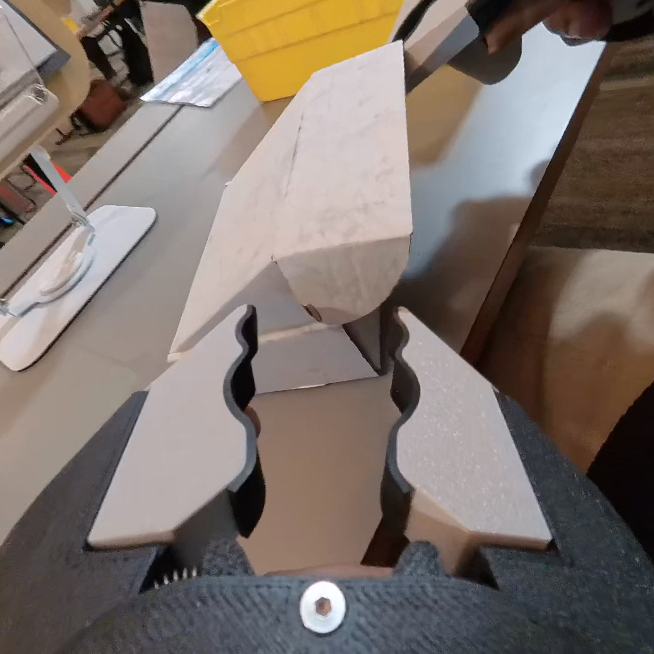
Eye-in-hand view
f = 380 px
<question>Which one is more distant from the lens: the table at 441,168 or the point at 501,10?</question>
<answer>the table at 441,168</answer>
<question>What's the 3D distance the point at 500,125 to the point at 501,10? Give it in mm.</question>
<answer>110 millimeters</answer>
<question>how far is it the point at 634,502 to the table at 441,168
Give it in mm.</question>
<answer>236 millimeters</answer>
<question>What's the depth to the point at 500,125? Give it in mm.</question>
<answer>286 millimeters</answer>
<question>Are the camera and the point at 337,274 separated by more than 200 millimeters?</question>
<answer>no</answer>
